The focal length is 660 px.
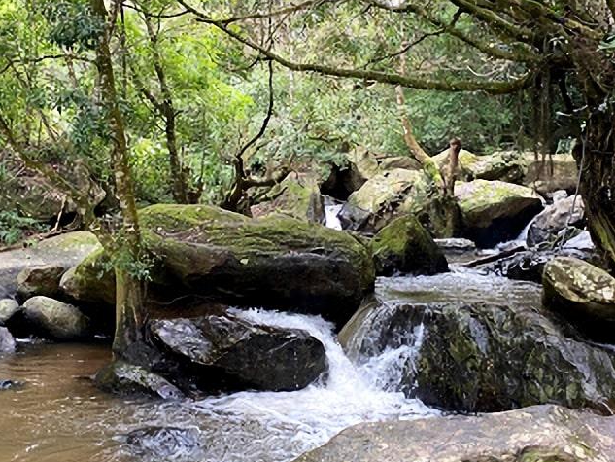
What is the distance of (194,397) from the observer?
6735 mm

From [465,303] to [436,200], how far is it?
7485 millimetres

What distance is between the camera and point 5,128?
19.8 feet

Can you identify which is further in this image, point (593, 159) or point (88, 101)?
point (593, 159)

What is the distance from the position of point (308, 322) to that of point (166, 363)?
6.26 feet

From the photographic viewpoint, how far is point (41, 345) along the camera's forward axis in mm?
8848

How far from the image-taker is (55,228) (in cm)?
1257

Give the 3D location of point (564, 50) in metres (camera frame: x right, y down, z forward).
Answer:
(2.67, -1.88, 6.90)

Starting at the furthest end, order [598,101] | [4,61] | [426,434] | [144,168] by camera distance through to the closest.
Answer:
[144,168]
[598,101]
[4,61]
[426,434]

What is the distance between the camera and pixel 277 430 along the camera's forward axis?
591cm

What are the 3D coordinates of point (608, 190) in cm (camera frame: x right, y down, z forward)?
(344, -47, 765)

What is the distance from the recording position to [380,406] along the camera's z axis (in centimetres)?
662

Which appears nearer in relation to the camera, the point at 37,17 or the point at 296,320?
the point at 37,17

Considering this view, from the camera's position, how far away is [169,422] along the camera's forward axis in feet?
19.7

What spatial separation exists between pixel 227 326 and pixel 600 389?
3.70m

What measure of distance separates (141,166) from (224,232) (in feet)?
9.60

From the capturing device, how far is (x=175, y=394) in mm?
6717

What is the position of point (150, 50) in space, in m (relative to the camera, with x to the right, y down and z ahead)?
(-2.21, -2.53, 9.15)

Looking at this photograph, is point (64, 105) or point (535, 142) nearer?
point (64, 105)

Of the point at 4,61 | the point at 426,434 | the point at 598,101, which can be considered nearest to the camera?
the point at 426,434

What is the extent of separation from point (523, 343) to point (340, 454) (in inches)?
132

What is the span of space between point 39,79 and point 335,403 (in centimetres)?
459

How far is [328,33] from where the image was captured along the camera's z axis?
9635mm
